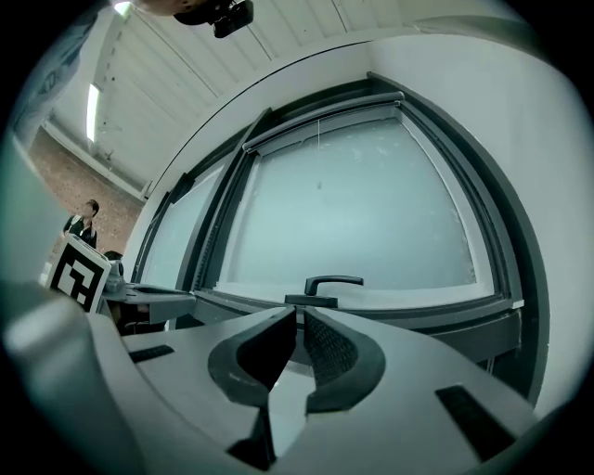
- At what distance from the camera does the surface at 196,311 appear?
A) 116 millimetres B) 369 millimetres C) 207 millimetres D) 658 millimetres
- B
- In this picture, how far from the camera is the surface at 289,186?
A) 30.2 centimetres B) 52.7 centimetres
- B
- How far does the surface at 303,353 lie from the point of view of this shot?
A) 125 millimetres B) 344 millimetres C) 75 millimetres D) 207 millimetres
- D
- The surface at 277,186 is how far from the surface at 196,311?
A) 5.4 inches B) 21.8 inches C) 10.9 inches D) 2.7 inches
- B
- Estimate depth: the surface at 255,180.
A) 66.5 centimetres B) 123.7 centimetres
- A
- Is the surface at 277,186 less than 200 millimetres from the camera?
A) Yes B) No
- B
